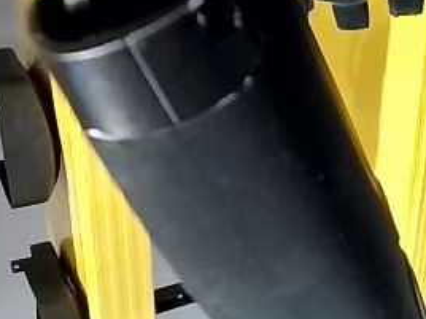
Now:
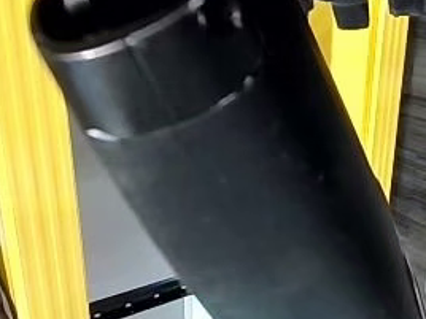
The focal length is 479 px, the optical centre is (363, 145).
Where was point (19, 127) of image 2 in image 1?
hidden
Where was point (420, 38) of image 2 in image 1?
out of view
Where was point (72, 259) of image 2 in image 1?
[141, 248]
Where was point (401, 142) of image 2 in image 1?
out of view
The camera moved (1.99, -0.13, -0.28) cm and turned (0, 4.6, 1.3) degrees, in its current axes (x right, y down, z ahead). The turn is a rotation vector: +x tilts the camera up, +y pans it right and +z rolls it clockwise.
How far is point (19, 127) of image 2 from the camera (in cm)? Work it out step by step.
Match in image 1: hidden, so can't triangulate
Depth ≈ 34.8 cm
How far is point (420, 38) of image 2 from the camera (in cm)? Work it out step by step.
Match in image 1: out of view, so can't triangulate
Depth ≈ 84.0 cm
